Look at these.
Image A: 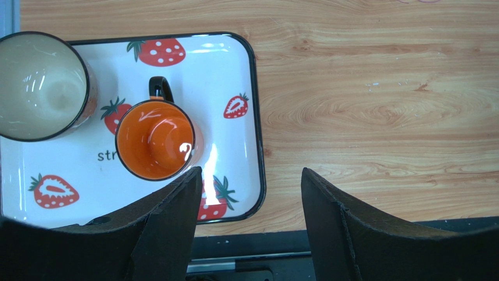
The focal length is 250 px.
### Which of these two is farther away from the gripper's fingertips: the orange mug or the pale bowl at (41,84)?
pale bowl

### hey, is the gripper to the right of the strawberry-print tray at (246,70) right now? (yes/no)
Yes

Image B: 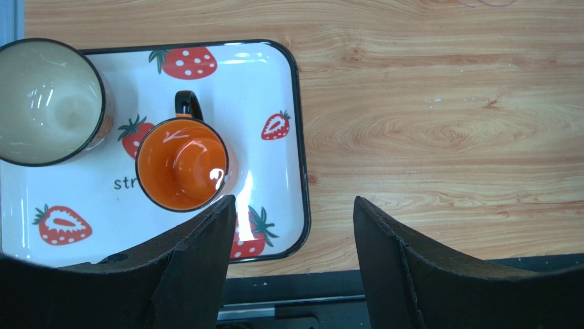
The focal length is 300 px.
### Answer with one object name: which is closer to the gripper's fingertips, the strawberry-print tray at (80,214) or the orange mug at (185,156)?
orange mug

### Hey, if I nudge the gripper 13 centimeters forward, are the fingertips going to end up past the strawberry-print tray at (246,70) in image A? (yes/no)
No

